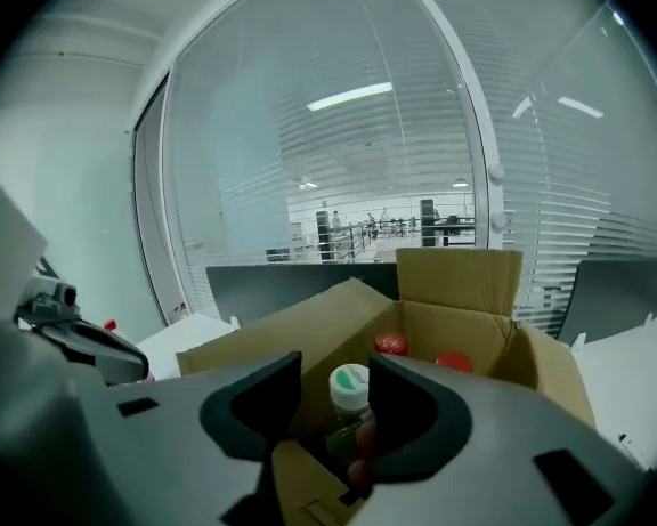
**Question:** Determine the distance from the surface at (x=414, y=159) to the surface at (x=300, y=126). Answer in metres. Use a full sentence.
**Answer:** Going straight from the surface at (x=414, y=159) to the surface at (x=300, y=126) covers 0.308 m.

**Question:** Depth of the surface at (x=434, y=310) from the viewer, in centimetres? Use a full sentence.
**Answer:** The estimated depth of the surface at (x=434, y=310) from the camera is 22.8 cm.

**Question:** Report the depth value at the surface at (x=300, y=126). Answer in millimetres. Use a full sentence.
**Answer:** Relative to the camera, the surface at (x=300, y=126) sits at a depth of 392 mm.

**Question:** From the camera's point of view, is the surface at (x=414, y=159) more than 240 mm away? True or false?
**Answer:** true

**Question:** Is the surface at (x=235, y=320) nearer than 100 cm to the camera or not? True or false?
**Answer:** true

